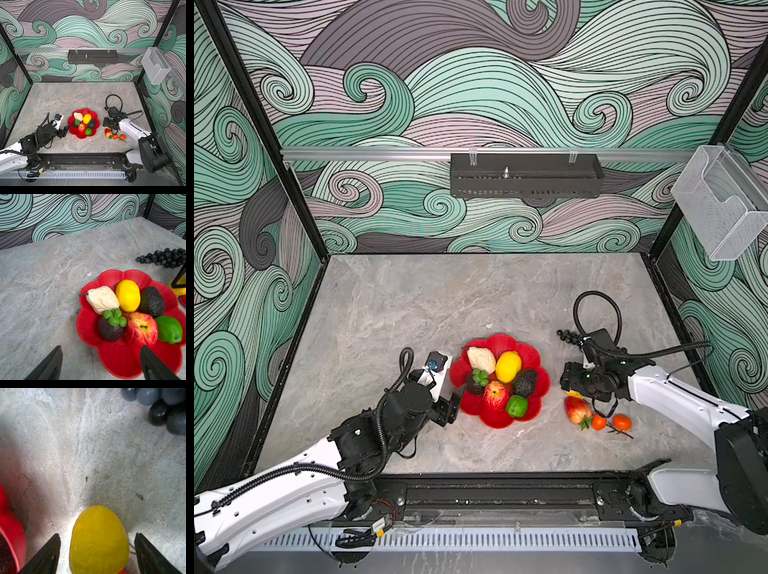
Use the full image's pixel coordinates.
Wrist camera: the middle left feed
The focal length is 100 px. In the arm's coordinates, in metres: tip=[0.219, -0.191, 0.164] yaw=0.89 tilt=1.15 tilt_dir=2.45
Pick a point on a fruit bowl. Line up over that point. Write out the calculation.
Fruit bowl: at (123, 360)
Spot straight below the gripper: (97, 368)
Offset right in the picture ≈ 0.049 m
Offset up in the picture ≈ 0.009 m
Picture right, in the arm's axes = (cos(yaw), sin(yaw)) = (cos(0.89), sin(0.89)) = (0.629, 0.777)
Picture up, in the arm's axes = (-sin(yaw), cos(yaw)) = (-0.777, 0.629)
Move = offset right × picture right + offset up × picture up = 0.049 × (0.629, 0.777) + 0.009 × (-0.777, 0.629) = (0.024, 0.044) m
Target = tip + move = (0.219, -0.191) + (0.024, 0.044) = (0.243, -0.147) m
Distance to move = √(0.024² + 0.044²) = 0.050 m
Lined up to begin with (within 0.02 m)? 0.050 ≥ 0.02, so no
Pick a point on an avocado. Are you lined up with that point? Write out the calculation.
Avocado: at (152, 301)
Spot straight below the gripper: (97, 368)
Offset right in the picture ≈ 0.127 m
Offset up in the picture ≈ 0.113 m
Picture right, in the arm's axes = (cos(yaw), sin(yaw)) = (cos(0.89), sin(0.89)) = (0.629, 0.777)
Picture up, in the arm's axes = (-sin(yaw), cos(yaw)) = (-0.777, 0.629)
Move = offset right × picture right + offset up × picture up = 0.127 × (0.629, 0.777) + 0.113 × (-0.777, 0.629) = (-0.008, 0.170) m
Target = tip + move = (0.219, -0.191) + (-0.008, 0.170) = (0.211, -0.021) m
Distance to move = √((-0.008)² + 0.170²) = 0.170 m
Lined up (within 0.02 m)? 0.170 ≥ 0.02, so no
